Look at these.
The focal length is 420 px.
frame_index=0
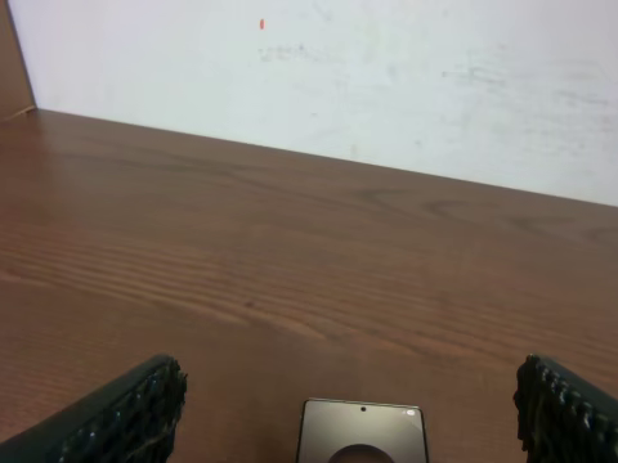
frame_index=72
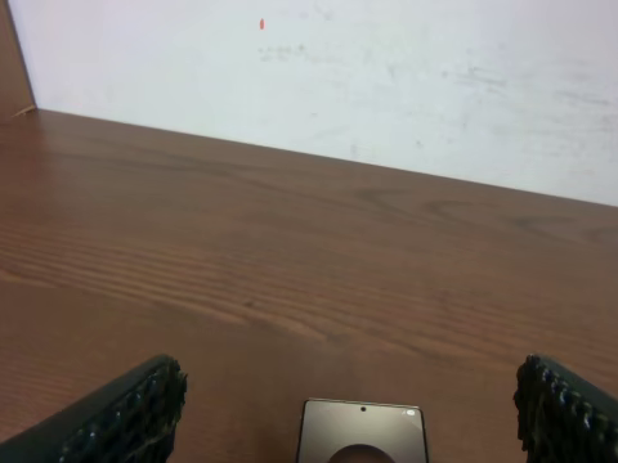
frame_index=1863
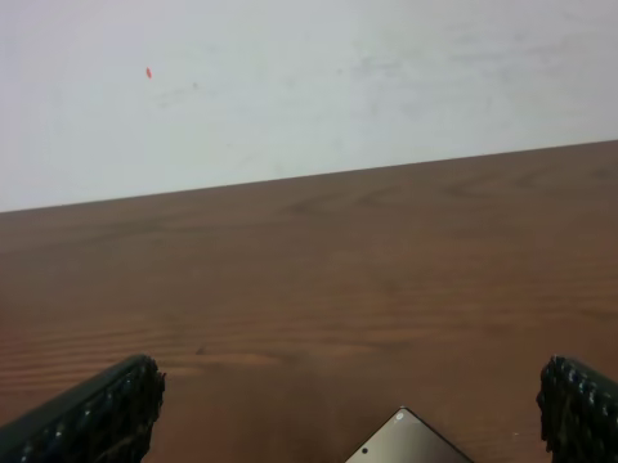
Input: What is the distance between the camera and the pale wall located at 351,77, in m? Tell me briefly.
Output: Roughly 0.549 meters from the viewpoint.
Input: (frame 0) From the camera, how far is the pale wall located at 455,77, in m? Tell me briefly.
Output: Maybe 0.523 meters.
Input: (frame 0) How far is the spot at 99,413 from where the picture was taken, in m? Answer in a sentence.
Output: It's about 0.073 meters away.
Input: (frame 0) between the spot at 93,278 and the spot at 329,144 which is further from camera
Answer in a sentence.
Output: That's the spot at 329,144.
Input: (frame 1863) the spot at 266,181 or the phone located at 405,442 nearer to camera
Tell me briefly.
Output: Looks like the phone located at 405,442.
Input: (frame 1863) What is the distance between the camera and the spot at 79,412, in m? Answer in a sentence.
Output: It's 0.076 meters away.
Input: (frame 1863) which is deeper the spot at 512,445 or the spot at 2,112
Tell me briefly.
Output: The spot at 2,112, I'd say.
